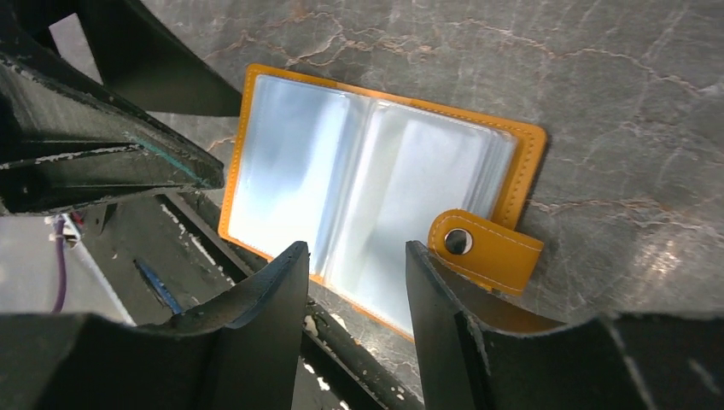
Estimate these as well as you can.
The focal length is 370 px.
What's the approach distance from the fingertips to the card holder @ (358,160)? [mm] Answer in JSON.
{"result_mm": 45}
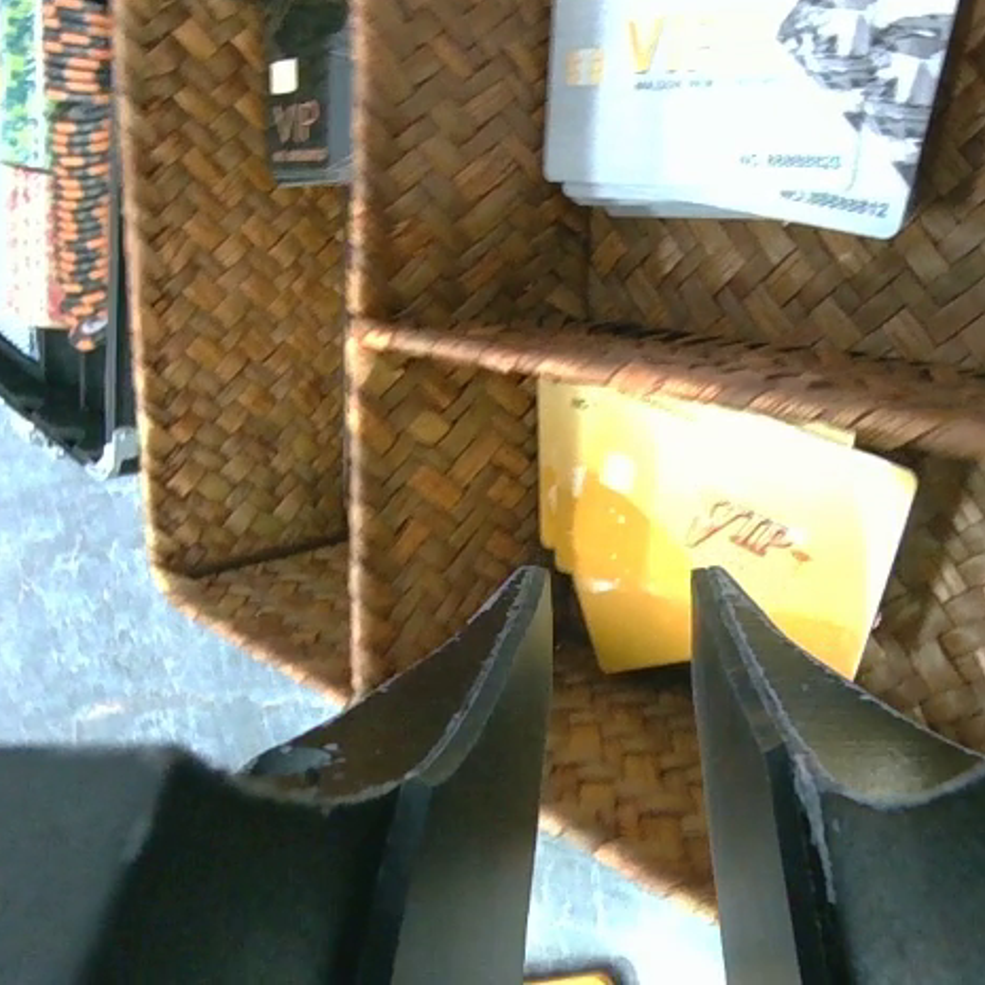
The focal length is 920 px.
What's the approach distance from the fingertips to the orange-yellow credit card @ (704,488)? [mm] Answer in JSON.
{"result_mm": 56}
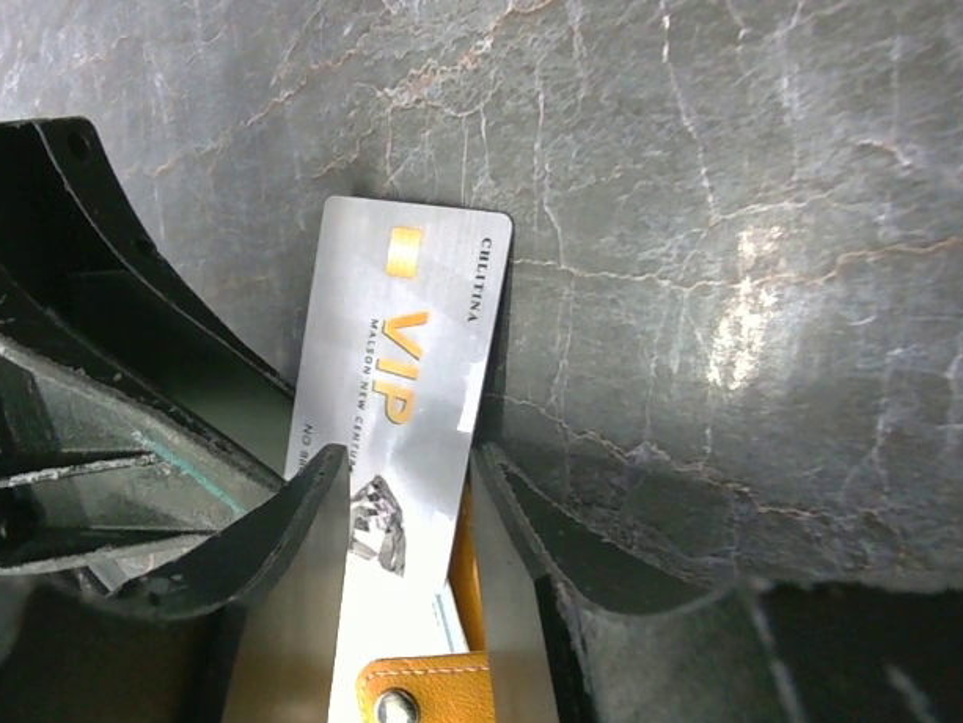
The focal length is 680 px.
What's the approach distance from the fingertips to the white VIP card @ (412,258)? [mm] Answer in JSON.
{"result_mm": 40}
